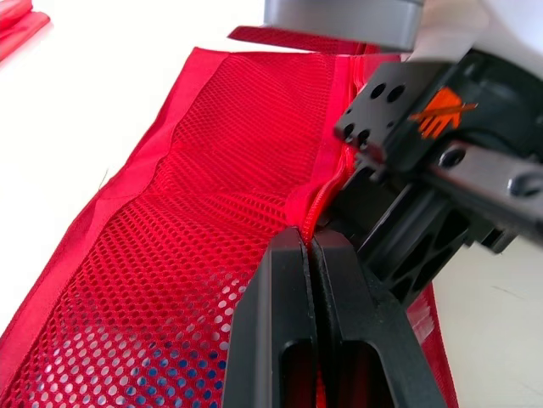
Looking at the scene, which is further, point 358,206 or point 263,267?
point 358,206

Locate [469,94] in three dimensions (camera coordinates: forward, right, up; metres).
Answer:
(0.084, 0.050, 0.028)

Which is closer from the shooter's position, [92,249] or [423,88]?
[423,88]

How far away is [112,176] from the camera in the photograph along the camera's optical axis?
8.42 inches

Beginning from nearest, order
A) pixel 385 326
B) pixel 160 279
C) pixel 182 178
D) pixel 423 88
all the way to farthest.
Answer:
1. pixel 385 326
2. pixel 423 88
3. pixel 160 279
4. pixel 182 178

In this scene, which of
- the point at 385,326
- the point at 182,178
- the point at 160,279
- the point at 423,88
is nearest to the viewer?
the point at 385,326

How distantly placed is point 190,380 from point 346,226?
6.7cm

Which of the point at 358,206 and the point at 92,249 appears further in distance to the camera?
the point at 92,249

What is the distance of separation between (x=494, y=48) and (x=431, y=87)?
0.017 meters

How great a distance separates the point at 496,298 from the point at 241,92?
16.8 cm

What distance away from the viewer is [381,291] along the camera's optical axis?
0.064 metres

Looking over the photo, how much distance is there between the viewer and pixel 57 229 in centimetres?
19.8

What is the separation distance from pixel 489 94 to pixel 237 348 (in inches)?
3.32

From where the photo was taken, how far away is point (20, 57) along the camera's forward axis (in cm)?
40.2

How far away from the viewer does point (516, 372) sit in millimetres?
122

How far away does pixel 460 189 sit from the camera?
8.0 cm

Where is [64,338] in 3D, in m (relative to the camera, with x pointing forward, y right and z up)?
(0.120, -0.076, -0.049)

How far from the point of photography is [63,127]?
0.280 metres

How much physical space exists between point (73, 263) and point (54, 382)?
0.169 ft

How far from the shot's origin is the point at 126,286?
12.4 cm

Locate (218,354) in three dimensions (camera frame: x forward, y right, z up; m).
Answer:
(0.102, -0.016, -0.046)

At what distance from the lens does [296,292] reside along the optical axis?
0.064m

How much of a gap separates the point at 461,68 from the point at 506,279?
0.105 m
